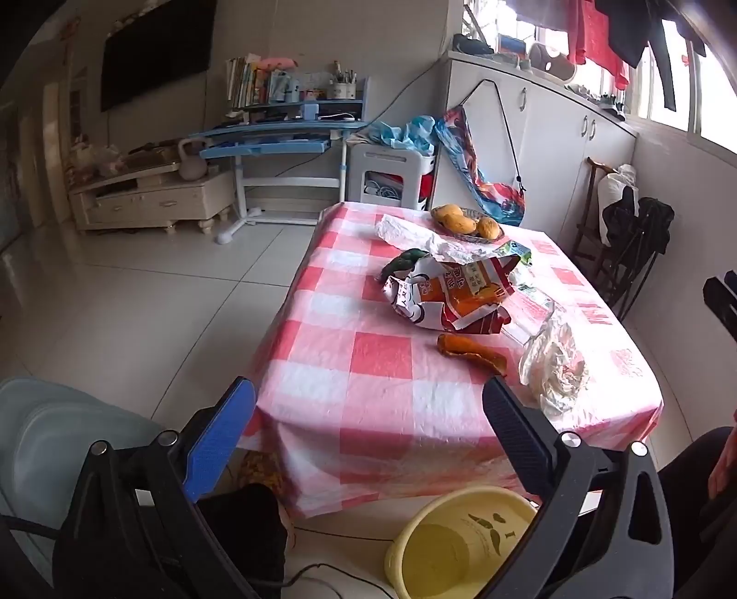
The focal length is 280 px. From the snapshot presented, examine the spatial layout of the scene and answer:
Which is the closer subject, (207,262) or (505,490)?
(505,490)

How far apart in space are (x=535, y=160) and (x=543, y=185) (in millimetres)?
149

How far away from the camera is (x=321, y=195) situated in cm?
154.2

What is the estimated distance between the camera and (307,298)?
0.317 metres

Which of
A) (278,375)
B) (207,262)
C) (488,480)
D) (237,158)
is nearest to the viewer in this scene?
(278,375)

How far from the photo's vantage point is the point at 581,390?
22.8cm

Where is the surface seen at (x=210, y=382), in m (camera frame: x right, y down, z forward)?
(-0.429, 0.229, 0.675)

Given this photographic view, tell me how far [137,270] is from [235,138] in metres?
0.804

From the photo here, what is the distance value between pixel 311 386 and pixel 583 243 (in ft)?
5.610

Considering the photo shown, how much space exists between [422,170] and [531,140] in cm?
59.9

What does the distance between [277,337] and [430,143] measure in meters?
1.189

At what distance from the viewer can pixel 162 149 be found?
113.1 cm

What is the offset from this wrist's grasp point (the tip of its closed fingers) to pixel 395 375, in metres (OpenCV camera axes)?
(0.026, 0.032, 0.113)

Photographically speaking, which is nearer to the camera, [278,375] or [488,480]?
[278,375]

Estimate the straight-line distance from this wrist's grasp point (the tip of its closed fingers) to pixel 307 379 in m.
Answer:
0.115

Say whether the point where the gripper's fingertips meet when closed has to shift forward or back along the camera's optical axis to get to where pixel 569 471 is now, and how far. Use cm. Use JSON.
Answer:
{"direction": "back", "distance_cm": 8.4}

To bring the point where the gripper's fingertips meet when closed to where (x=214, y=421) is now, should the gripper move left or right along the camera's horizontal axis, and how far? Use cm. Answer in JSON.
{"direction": "left", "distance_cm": 4.7}

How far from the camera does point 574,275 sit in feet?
1.416

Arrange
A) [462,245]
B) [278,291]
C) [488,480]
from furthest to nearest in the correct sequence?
1. [278,291]
2. [462,245]
3. [488,480]

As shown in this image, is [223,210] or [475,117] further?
[223,210]

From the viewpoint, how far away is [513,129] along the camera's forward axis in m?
1.033

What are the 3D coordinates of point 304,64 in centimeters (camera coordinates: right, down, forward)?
(-33.4, -125.8, 110.9)

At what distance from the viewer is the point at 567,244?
1336mm

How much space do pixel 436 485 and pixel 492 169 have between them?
1.326 metres

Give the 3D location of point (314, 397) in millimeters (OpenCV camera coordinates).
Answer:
(-41, 79, 215)

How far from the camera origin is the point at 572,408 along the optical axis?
0.208m

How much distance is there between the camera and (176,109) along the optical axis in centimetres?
122.5
